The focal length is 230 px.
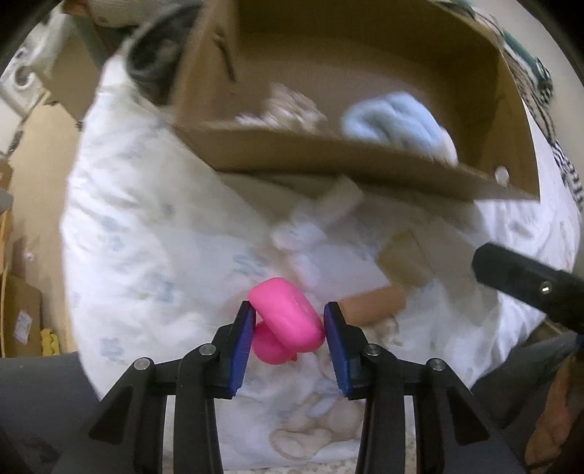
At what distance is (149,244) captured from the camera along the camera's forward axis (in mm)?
149

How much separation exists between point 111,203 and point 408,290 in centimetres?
26.6

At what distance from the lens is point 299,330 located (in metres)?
0.098

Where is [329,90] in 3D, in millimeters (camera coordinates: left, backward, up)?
(-38, -173, 149)

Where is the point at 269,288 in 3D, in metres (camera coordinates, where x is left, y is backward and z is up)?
(0.010, -0.112, -0.020)

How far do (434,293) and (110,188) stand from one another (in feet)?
1.008

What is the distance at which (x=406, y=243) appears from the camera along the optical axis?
17.0 cm

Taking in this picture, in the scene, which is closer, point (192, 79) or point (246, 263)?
point (192, 79)

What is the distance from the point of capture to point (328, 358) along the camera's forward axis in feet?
0.482

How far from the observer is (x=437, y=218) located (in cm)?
15.7

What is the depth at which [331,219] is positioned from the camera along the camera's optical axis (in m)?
0.150

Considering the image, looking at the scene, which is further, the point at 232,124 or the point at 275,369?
the point at 275,369

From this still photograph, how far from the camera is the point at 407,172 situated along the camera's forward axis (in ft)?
0.406

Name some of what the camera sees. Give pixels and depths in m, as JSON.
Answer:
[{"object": "quilt", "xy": [146, 255], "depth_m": 0.148}, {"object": "pink toy", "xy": [288, 317], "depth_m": 0.100}]

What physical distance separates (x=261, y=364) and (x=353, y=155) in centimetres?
14.4

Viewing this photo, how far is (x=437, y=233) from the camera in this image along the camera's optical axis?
0.532 ft

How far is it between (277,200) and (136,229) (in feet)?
0.382

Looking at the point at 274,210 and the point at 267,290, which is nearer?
the point at 267,290
